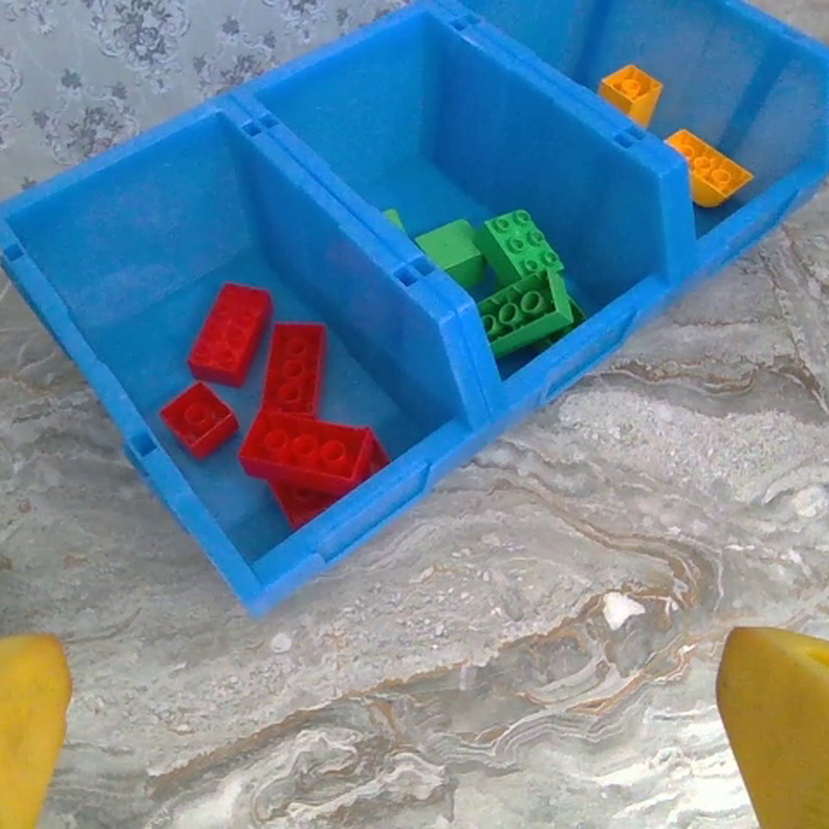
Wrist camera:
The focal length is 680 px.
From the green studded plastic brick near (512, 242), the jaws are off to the left as seen in the photo.
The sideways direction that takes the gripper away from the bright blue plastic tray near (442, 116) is left.
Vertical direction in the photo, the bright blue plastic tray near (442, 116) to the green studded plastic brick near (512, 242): down.
